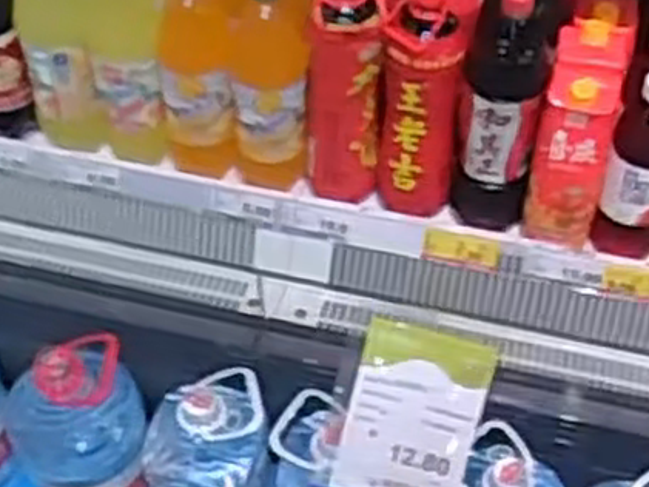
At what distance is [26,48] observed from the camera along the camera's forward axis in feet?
4.160

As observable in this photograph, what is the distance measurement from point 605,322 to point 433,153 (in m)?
0.271

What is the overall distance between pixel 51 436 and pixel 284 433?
11.99 inches

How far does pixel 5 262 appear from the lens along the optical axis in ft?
4.490

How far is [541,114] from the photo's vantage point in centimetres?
112.9

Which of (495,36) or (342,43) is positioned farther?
(495,36)

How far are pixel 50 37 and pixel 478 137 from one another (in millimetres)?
489

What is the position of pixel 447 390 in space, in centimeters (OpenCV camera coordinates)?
(13.2, 15.7, 118.2)

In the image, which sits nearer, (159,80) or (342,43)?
(342,43)

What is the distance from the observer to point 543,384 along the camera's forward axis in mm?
1230

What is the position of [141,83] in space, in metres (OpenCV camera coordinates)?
(-0.208, -0.182, 1.265)

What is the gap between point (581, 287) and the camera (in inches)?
48.74

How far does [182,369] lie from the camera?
131.4 centimetres

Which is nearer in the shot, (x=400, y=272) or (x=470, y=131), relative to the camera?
(x=470, y=131)

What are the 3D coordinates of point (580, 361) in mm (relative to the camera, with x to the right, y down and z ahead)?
(289, 133, 1245)

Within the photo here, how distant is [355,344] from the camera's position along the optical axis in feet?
4.106

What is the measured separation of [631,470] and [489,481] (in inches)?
7.25

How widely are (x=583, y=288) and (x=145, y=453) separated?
1.838 feet

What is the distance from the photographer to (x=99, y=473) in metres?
1.349

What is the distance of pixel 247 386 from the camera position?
1277 millimetres

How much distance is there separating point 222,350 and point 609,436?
449mm
